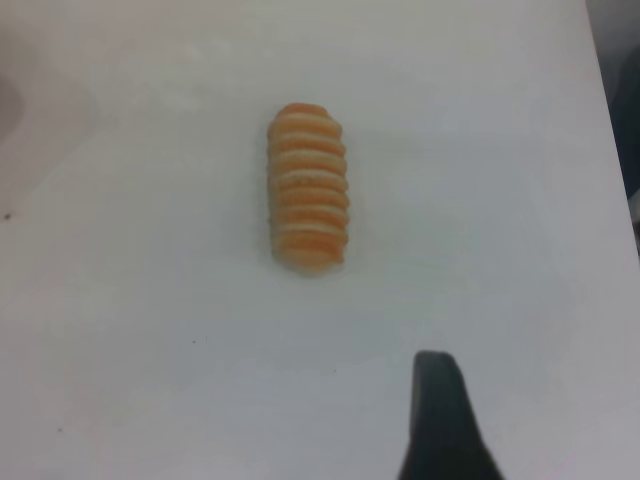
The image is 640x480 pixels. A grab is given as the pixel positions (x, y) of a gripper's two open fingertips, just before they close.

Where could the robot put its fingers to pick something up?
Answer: [[254, 190], [358, 192]]

